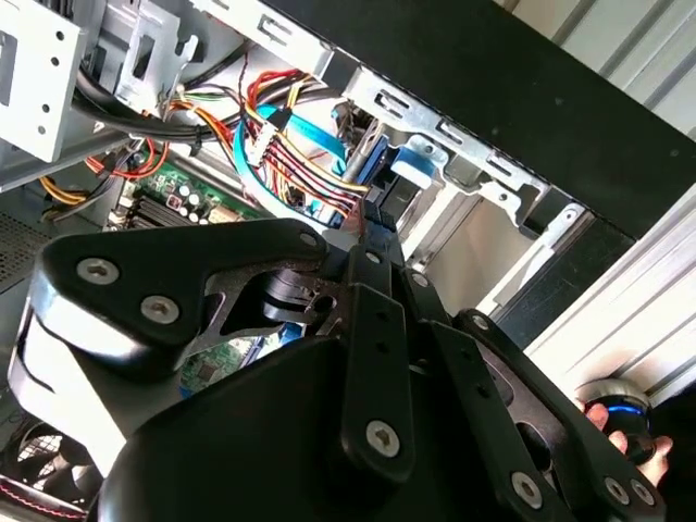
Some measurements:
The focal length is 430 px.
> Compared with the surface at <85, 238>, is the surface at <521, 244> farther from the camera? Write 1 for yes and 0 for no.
1
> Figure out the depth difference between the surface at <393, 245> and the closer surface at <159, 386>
Subtracting the depth of the surface at <159, 386> from that of the surface at <393, 245> gives 7.3cm.
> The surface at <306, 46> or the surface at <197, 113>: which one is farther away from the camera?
Out of the surface at <306, 46> and the surface at <197, 113>, the one further from the camera is the surface at <197, 113>.
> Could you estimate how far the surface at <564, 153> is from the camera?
The surface at <564, 153> has a depth from the camera of 14.8cm.
